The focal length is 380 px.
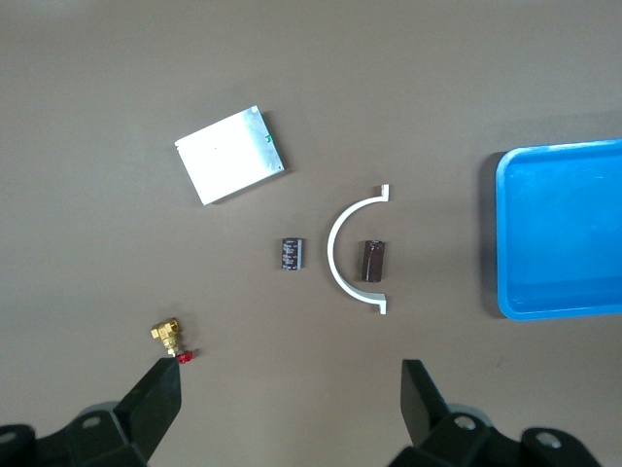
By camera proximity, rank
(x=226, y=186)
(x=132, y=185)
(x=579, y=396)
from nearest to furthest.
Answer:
1. (x=226, y=186)
2. (x=132, y=185)
3. (x=579, y=396)

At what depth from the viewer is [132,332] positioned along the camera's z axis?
0.617 metres

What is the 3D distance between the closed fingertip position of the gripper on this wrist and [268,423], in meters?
0.543

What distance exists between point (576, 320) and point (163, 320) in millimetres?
676

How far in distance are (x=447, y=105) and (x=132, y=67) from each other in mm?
475

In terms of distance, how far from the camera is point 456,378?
626mm

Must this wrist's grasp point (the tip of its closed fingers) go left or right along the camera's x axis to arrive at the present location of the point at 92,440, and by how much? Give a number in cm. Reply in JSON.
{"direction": "left", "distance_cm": 4.7}

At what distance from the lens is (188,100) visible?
56.5cm

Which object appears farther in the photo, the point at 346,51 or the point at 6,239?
the point at 6,239

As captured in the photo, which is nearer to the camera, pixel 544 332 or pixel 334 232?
pixel 334 232

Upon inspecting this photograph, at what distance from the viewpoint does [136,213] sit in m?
0.589

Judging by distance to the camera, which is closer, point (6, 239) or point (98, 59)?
point (98, 59)

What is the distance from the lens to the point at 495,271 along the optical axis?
23.61 inches

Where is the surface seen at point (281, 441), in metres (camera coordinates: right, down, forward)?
(-0.056, 0.350, 0.644)

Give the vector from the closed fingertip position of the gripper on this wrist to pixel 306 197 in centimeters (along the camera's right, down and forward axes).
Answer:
(-0.1, -12.4, 42.1)

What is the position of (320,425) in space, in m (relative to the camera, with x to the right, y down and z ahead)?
(0.010, 0.320, 0.639)

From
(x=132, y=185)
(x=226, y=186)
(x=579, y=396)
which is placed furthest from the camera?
(x=579, y=396)

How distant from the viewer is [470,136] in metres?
0.571

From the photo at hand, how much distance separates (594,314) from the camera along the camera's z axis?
22.40 inches

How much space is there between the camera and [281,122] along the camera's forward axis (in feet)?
1.867

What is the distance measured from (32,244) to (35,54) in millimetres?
288

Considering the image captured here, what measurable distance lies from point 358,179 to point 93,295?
464 millimetres

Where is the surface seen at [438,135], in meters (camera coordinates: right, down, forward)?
(0.189, -0.155, 0.571)

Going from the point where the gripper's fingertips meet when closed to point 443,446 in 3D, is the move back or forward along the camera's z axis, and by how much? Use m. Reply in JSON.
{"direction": "back", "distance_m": 0.070}

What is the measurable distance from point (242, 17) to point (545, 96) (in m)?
0.467

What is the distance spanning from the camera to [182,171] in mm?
580

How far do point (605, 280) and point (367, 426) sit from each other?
454mm
